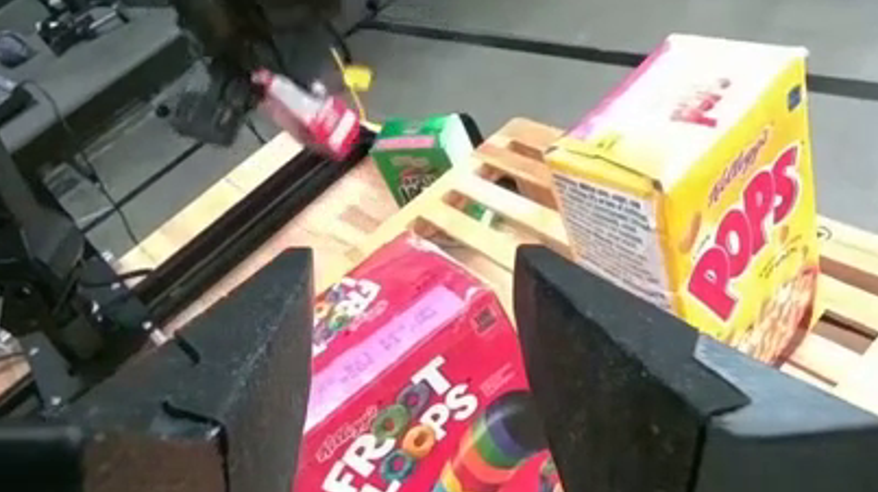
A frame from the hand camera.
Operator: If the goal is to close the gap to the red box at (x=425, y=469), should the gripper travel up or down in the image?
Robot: down
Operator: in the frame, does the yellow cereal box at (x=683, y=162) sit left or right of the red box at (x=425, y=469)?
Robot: right
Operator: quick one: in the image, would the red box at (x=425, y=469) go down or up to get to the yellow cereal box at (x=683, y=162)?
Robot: up
